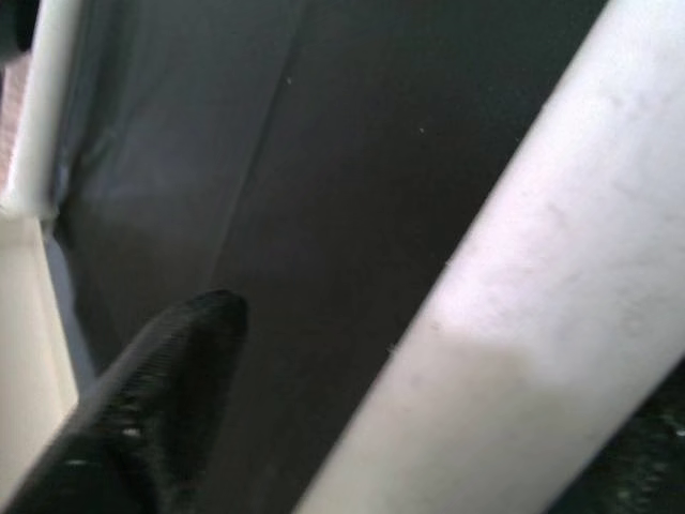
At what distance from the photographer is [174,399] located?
0.221ft

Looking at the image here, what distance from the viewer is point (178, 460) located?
67 mm

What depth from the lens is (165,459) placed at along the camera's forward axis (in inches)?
2.55

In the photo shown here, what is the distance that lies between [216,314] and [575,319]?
61mm

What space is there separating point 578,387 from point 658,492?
0.065 feet

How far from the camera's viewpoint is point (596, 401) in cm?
5.9

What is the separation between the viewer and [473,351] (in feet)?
0.209

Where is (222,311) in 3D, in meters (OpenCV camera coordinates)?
(-0.024, 0.011, 0.086)

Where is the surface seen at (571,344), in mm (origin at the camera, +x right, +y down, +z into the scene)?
(31, 12, 59)

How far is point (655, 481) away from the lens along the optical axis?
0.200ft

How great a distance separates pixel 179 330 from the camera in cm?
7.3

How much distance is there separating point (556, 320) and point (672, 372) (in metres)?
0.019

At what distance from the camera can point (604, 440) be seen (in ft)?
0.201

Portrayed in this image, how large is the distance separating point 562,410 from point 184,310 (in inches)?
2.59

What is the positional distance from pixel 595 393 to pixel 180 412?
62 millimetres

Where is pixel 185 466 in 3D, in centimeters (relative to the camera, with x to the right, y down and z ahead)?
(-2.5, 3.4, 6.9)

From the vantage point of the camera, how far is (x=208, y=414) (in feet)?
0.255

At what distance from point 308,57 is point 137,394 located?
0.471ft
